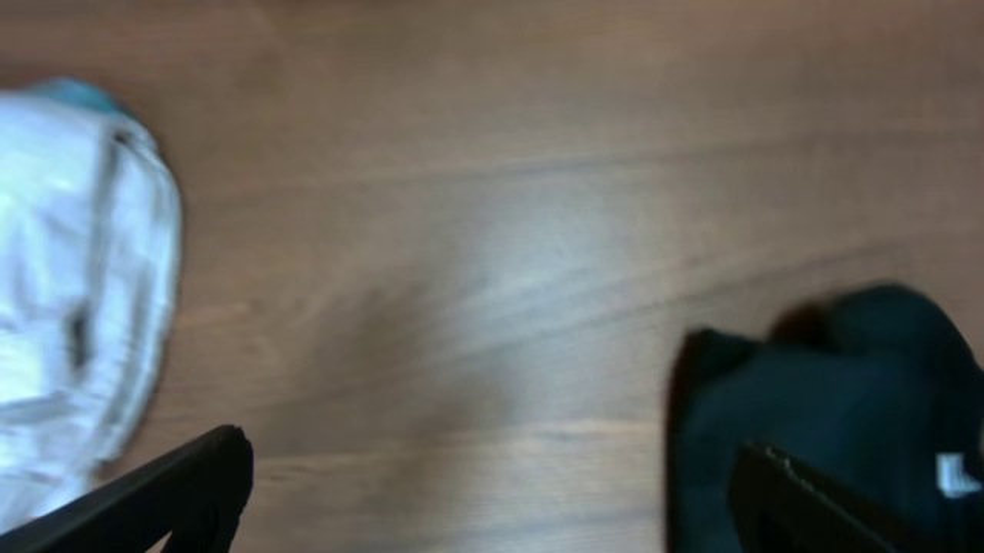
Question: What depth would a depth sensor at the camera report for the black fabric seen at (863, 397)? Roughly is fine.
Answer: The camera is separated from the black fabric seen at (863, 397) by 37 cm.

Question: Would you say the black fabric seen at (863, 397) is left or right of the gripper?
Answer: To grasp the black fabric seen at (863, 397), the jaws have to slide right.

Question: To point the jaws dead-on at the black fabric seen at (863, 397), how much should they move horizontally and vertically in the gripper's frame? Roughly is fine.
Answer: The sideways and vertical offset from the gripper's axis to the black fabric seen at (863, 397) is 28 cm right and 17 cm down.

